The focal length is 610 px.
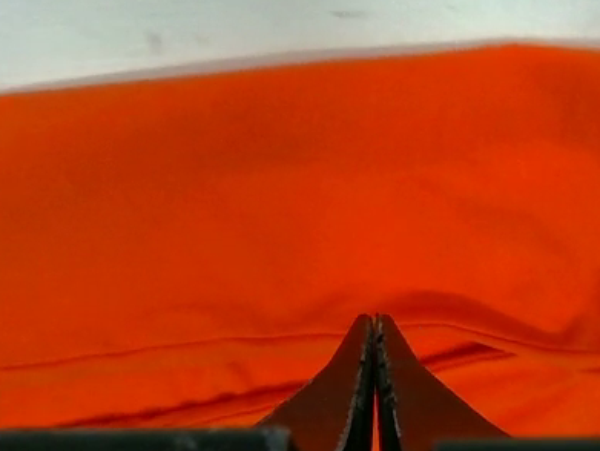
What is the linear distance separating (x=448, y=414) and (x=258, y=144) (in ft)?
0.47

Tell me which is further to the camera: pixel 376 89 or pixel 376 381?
pixel 376 89

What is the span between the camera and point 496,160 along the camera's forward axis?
0.21 meters

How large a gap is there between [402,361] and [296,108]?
0.383ft

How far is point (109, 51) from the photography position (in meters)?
0.20

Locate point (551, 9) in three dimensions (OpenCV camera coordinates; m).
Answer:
(0.081, -0.070, 0.188)

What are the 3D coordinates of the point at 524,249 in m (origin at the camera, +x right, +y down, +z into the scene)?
(0.085, 0.009, 0.222)

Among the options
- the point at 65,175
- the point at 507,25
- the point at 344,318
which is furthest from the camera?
the point at 344,318

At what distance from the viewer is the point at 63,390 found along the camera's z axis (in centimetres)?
26.7

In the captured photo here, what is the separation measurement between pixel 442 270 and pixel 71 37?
151 mm

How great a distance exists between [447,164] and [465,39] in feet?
0.14

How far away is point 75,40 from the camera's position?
203 millimetres

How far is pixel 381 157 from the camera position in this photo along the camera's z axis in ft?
0.69

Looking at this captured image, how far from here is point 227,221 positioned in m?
0.23

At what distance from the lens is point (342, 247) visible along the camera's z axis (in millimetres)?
228

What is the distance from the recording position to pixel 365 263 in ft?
0.76

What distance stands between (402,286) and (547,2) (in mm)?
114

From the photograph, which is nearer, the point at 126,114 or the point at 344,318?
the point at 126,114

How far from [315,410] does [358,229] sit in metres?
0.14

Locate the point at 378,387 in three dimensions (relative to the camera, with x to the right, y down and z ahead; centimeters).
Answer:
(1.3, 2.7, 10.0)

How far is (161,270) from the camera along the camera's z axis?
0.778ft

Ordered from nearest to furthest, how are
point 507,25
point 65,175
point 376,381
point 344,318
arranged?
point 376,381
point 507,25
point 65,175
point 344,318
